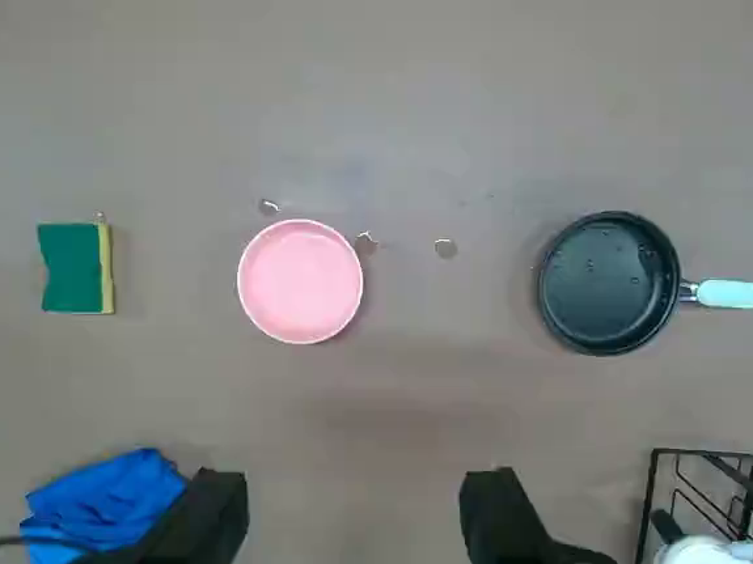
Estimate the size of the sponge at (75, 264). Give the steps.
Physical span ≈ 10.1 cm
Edges: (73, 223), (78, 312)
Span in pixels = √((78 − 73)² + (312 − 223)²) = 89 px
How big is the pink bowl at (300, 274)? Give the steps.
Physical span ≈ 13.3 cm
Edges: (237, 282), (362, 282)
Span in pixels = 362 − 237 = 125 px
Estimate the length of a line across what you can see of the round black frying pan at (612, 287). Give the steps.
Physical span ≈ 14.2 cm
Edges: (620, 212), (661, 328)
Span in pixels = √((661 − 620)² + (328 − 212)²) = 123 px
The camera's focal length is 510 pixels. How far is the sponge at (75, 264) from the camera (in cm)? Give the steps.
Depth = focal length × physical span ÷ span in pixels = 510 × 10.1 ÷ 89 = 57.9 cm
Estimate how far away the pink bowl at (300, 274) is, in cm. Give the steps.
Depth = focal length × physical span ÷ span in pixels = 510 × 13.3 ÷ 125 = 54.3 cm
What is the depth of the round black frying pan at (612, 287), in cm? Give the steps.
Depth = focal length × physical span ÷ span in pixels = 510 × 14.2 ÷ 123 = 58.9 cm
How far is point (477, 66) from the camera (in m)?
0.559
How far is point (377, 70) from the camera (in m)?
0.560
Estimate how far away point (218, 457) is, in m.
0.630
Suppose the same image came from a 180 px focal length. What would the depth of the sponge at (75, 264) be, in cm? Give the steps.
Depth = focal length × physical span ÷ span in pixels = 180 × 10.1 ÷ 89 = 20.4 cm
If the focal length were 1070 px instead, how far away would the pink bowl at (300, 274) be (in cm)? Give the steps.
Depth = focal length × physical span ÷ span in pixels = 1070 × 13.3 ÷ 125 = 113.8 cm
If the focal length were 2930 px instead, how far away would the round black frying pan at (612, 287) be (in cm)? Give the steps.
Depth = focal length × physical span ÷ span in pixels = 2930 × 14.2 ÷ 123 = 338.3 cm
